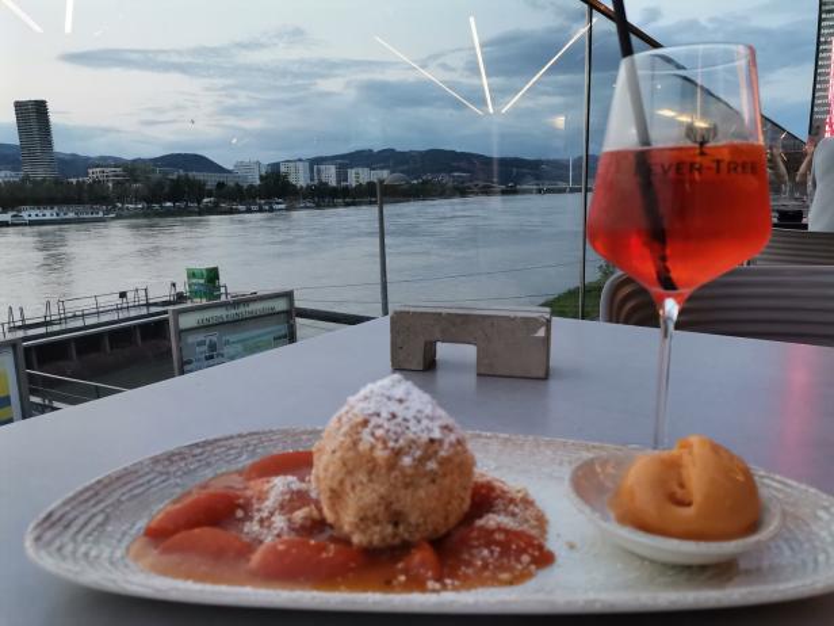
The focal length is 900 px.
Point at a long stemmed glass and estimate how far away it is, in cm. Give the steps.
Pixel: (683, 178)
Edges: (655, 446), (699, 45)
Size in the image = √((699 - 655)² + (446 - 45)²) = 403 px
Real size ≈ 19.6 cm
Distance = focal length · real size / size in the image = 900 · 19.6 / 403 = 43.8 cm
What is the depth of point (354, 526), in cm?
37.8
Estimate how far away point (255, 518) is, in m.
0.394
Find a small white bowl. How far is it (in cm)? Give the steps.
Pixel: (651, 546)
Edges: (567, 489), (757, 546)
Size in the image = √((757 - 567)² + (546 - 489)²) = 198 px
Real size ≈ 8.0 cm
Distance = focal length · real size / size in the image = 900 · 8.0 / 198 = 36.4 cm
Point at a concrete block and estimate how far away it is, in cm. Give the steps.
Pixel: (478, 329)
Edges: (391, 332), (549, 343)
Size in the image = √((549 - 391)² + (343 - 332)²) = 158 px
Real size ≈ 11.3 cm
Distance = focal length · real size / size in the image = 900 · 11.3 / 158 = 64.4 cm
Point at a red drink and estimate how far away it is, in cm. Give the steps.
Pixel: (685, 210)
Edges: (588, 232), (768, 195)
Size in the image = √((768 - 588)² + (232 - 195)²) = 184 px
Real size ≈ 9.0 cm
Distance = focal length · real size / size in the image = 900 · 9.0 / 184 = 44.0 cm
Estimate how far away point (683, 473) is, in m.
0.370
